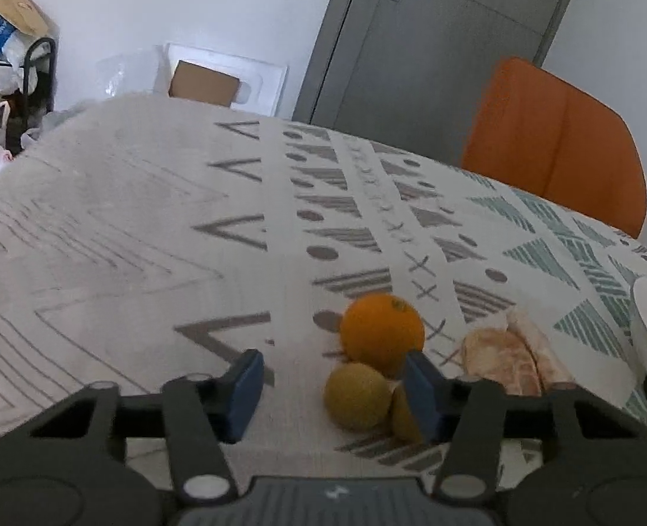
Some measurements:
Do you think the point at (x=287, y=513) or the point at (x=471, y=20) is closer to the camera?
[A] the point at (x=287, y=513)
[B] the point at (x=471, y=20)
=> A
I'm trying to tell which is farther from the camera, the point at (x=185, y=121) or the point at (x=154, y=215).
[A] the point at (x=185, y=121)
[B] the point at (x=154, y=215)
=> A
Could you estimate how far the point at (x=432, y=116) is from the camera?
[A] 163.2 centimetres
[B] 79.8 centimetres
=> A
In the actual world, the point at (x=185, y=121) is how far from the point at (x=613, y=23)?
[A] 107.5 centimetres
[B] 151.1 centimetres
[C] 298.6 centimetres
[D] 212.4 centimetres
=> B
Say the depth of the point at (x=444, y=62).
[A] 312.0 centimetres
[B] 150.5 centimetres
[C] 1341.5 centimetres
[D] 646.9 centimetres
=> B
